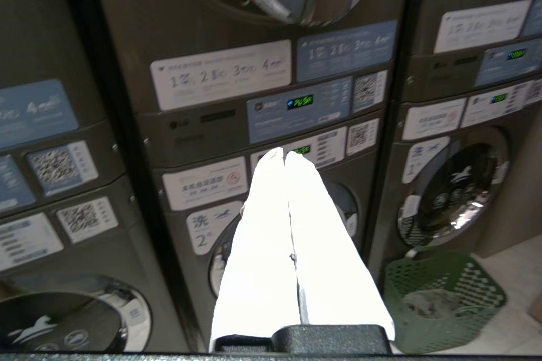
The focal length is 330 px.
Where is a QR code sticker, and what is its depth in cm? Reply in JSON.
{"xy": [53, 162], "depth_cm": 62.5}
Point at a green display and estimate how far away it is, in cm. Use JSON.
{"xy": [301, 102], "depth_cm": 77.3}
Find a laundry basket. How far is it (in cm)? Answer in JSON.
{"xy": [439, 272], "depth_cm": 142.0}
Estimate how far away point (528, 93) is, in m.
1.10
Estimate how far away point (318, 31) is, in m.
0.70
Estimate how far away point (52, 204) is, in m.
0.67
